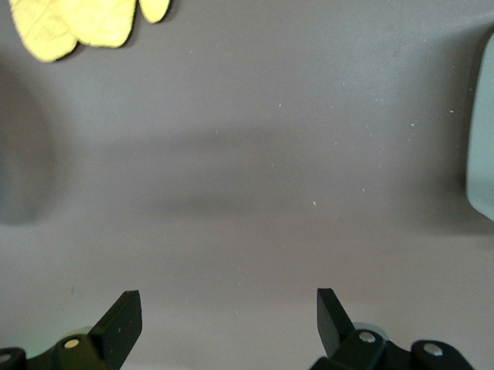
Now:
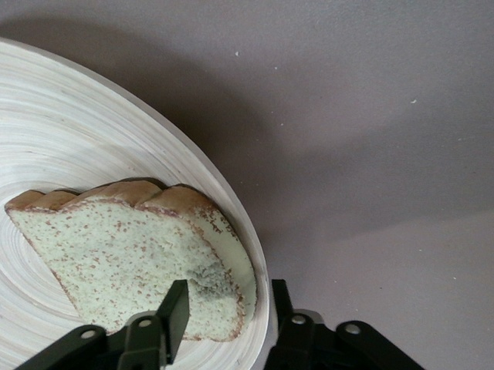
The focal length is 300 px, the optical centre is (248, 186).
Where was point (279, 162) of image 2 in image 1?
[222, 173]
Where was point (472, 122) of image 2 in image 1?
[291, 177]
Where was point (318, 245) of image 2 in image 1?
[231, 213]
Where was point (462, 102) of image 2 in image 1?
[288, 169]
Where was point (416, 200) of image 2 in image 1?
[271, 203]
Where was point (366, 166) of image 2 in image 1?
[254, 183]
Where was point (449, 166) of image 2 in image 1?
[283, 192]
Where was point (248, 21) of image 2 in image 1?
[223, 123]
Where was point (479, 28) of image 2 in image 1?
[294, 147]
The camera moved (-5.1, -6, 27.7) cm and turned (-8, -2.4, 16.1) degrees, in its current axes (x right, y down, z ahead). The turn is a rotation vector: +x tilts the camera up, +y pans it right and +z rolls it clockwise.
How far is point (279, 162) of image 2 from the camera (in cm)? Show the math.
Same point in image 1: (222, 173)
Lens distortion: small
Corrected for the turn = (222, 173) rotated by (8, 2.4, -16.1) degrees = (226, 137)
Shift in x = 226 − 279 = -53 px
Pixels from centre = 226 − 248 = -22 px
Depth = (focal length × move right − pixels from centre × move ahead) / shift = (300 × (-5.1) − (-22) × 27.7) / (-53) = (-1530 − (-609.4)) / (-53) = -920.6 / (-53) = 17.4 cm
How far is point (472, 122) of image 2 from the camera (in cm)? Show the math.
Same point in image 1: (291, 177)
Lens distortion: small
Corrected for the turn = (291, 177) rotated by (8, 2.4, -16.1) degrees = (294, 121)
Shift in x = 294 − 472 = -178 px
Pixels from centre = 294 − 248 = 46 px
Depth = (focal length × move right − pixels from centre × move ahead) / shift = (300 × (-5.1) − 46 × 27.7) / (-178) = (-1530 − 1274.2) / (-178) = -2804.2 / (-178) = 15.8 cm
